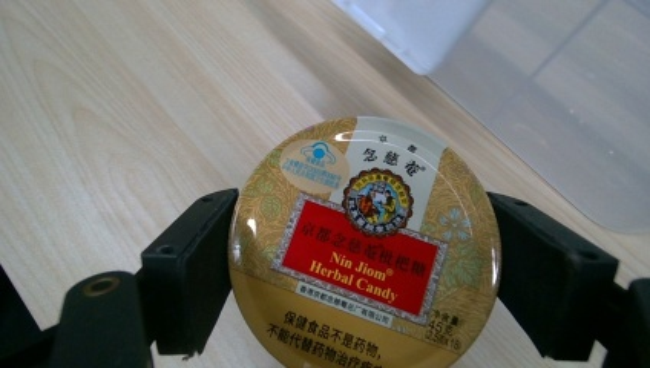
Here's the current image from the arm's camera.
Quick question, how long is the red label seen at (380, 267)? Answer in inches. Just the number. 1.2
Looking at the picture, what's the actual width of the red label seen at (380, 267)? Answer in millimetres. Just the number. 12
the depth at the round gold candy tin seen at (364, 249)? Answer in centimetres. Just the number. 7.2
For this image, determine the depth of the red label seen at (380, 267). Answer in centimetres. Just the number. 7.1
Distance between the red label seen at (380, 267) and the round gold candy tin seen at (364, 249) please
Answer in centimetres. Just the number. 0.5
